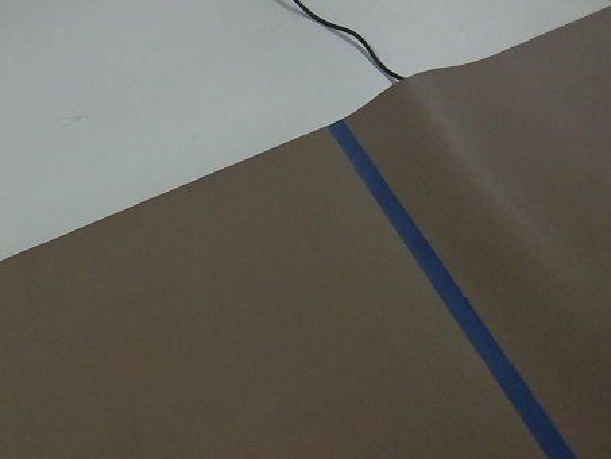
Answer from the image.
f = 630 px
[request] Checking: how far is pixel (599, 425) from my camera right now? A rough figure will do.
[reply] 11 in
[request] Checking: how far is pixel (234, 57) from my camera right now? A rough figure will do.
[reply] 22 in
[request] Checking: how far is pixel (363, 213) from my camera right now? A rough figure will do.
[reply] 13 in
